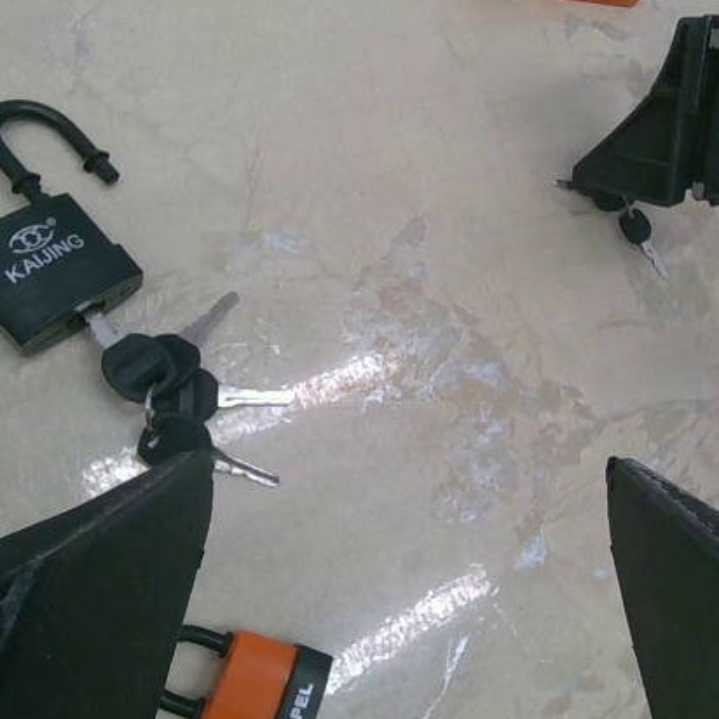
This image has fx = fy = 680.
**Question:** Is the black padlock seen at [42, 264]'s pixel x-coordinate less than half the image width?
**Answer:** yes

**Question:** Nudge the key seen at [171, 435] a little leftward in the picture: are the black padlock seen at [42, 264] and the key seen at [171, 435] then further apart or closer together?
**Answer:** closer together

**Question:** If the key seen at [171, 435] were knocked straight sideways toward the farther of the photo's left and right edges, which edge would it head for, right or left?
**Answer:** right

